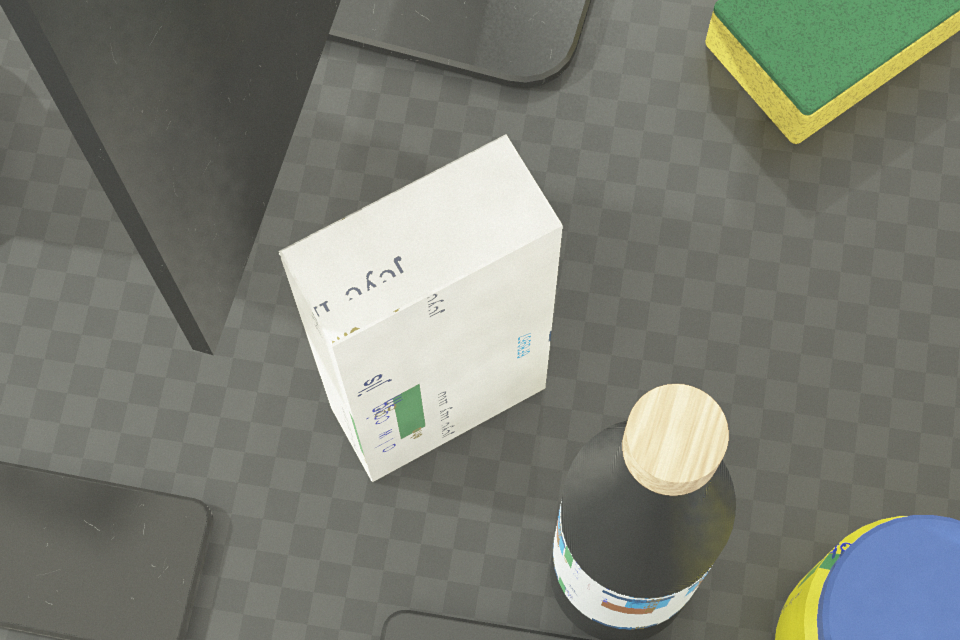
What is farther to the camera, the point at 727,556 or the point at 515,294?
the point at 727,556

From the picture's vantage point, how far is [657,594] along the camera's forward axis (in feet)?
1.93

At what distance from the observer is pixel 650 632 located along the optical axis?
0.69 m

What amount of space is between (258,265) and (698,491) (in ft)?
1.00

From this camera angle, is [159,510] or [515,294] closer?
[515,294]

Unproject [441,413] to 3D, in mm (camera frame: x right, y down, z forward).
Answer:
(-16, 38, 685)

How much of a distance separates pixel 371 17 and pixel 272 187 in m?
0.19

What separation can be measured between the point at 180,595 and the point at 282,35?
0.833 feet

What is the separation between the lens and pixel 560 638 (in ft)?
2.28

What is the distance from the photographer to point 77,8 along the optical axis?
39.0cm

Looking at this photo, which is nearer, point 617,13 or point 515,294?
point 515,294

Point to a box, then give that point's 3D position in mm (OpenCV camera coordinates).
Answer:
[431, 305], at (-16, -5, 558)

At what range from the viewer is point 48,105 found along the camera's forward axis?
0.78 metres

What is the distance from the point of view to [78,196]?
76.9 centimetres

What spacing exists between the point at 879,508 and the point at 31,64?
439mm

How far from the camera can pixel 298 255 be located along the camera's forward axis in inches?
21.73

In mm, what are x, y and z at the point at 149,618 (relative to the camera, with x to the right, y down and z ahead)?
(-138, 124, 699)

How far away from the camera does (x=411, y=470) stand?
2.385 ft
